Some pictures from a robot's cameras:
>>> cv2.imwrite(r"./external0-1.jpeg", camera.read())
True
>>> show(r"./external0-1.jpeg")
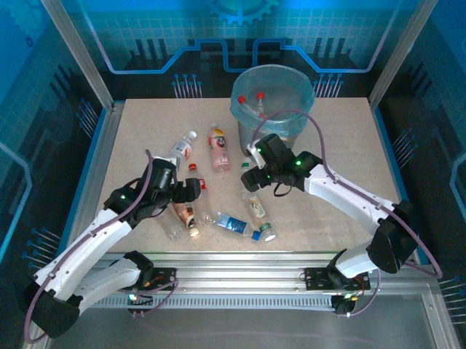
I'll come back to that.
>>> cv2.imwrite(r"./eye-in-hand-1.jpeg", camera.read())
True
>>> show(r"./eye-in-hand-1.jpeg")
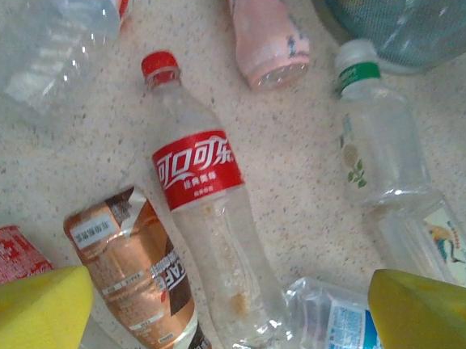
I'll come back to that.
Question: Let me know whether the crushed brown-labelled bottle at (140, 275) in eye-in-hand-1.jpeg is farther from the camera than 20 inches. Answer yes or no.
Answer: No.

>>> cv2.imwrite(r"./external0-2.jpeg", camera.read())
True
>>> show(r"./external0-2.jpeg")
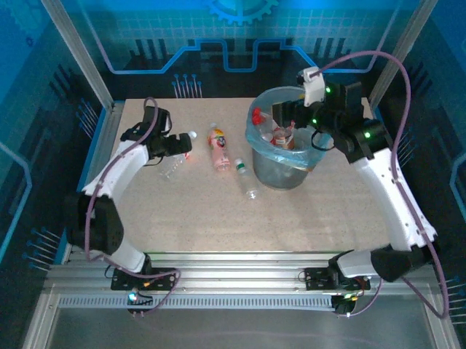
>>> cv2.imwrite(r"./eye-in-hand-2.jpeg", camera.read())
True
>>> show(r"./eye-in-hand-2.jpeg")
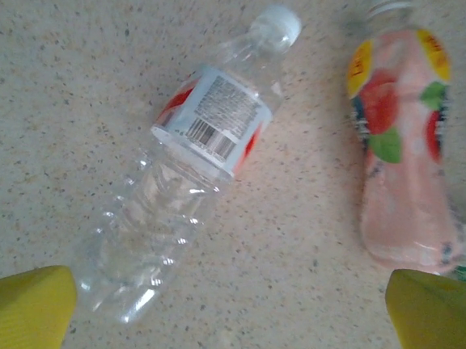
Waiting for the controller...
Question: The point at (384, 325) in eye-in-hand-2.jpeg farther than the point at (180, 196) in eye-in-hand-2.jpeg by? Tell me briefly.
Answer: Around 2.8 inches deeper.

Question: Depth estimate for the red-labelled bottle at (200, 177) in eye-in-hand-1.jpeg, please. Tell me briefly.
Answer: Roughly 8.7 inches from the viewpoint.

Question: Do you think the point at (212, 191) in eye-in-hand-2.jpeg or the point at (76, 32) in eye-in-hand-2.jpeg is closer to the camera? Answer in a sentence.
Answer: It's the point at (212, 191) in eye-in-hand-2.jpeg.

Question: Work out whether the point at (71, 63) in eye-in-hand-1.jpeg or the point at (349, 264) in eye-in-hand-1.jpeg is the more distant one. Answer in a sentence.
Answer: The point at (349, 264) in eye-in-hand-1.jpeg is more distant.

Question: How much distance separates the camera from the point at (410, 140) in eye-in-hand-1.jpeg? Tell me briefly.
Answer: Looks like 11.0 inches.

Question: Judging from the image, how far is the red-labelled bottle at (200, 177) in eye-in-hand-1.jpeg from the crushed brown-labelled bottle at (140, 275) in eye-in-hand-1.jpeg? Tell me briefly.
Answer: Straight line: 2.9 inches.

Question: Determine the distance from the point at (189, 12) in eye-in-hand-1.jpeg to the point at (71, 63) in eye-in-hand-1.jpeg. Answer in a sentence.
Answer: That's roughly 5.7 inches.

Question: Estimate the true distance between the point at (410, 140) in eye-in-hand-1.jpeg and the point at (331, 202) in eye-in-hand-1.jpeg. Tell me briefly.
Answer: About 3.5 inches.

